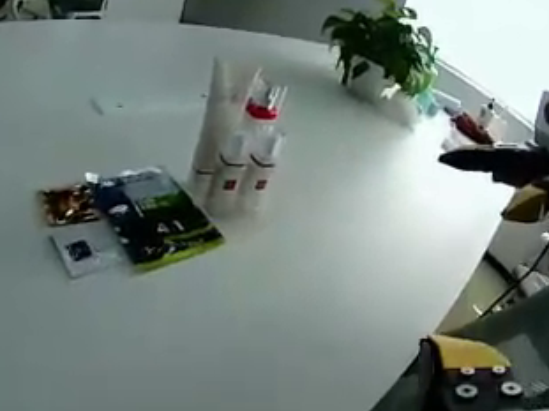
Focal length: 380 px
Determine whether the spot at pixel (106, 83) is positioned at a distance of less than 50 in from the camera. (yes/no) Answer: Yes.
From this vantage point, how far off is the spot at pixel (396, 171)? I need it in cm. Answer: 80.3 cm.
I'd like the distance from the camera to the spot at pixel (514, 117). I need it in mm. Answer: 2006 mm.
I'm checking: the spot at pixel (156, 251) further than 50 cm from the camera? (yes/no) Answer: No.
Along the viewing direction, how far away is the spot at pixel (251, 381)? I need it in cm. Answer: 31.6 cm.
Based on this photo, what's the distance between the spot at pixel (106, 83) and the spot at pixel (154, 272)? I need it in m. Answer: 0.464 m.
